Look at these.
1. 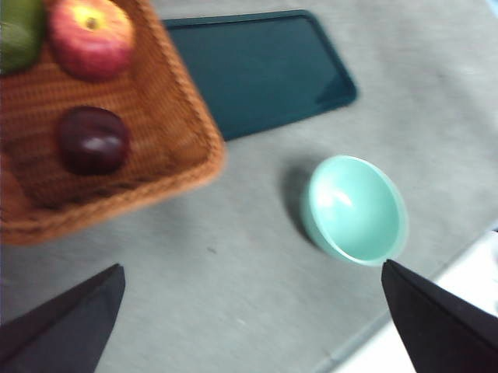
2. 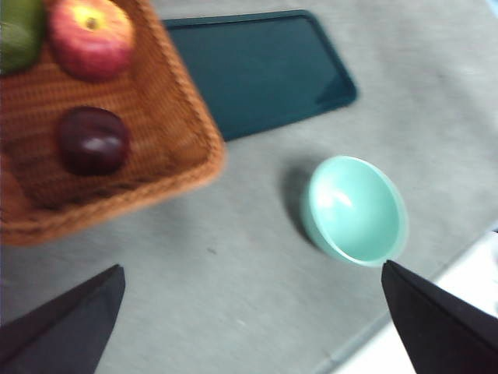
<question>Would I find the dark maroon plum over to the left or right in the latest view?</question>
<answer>Left.</answer>
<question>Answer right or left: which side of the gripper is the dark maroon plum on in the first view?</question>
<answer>Left.</answer>
